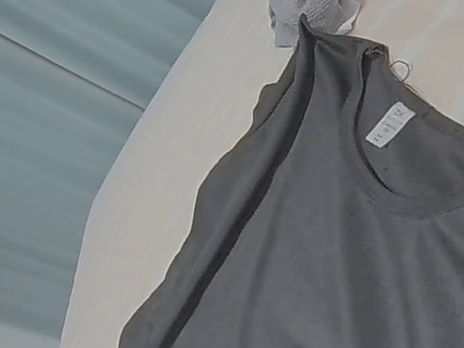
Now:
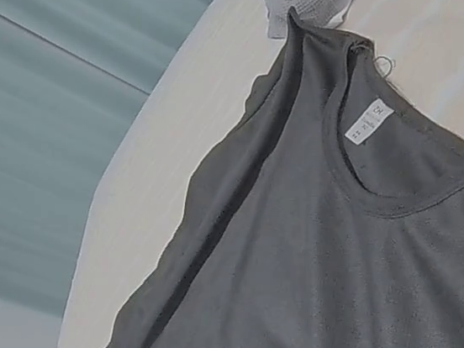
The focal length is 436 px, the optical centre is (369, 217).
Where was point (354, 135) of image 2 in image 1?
[375, 138]
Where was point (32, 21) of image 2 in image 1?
[27, 36]
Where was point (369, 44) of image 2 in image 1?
[384, 49]
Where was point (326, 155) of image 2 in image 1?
[345, 159]
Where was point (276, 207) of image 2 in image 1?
[294, 213]
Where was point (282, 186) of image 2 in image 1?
[299, 192]
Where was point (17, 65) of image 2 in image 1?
[11, 80]
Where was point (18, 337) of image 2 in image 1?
out of view
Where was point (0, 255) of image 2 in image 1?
out of view
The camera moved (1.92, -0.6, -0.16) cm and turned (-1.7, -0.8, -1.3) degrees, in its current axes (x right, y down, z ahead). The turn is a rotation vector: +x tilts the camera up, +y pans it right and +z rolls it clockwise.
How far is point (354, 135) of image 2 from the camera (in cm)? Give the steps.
In image 1: (375, 138)
Lens distortion: small
Without the rotation = (375, 138) rotated by (1.7, 0.8, 1.3) degrees = (383, 125)
Parallax in x = 383 - 354 = 29 px
Pixels from centre = 383 - 369 = 14 px
Depth = (focal length · move right - pixels from centre · move ahead) / parallax = (436 · 1.92 - 14 · (-0.16)) / 29 = (837.12 - (-2.24)) / 29 = 839.36 / 29 = 28.9 cm
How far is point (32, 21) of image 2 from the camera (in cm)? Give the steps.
In image 1: (27, 36)
Lens distortion: too large to triangulate
Depth by eye ≈ 126.0 cm
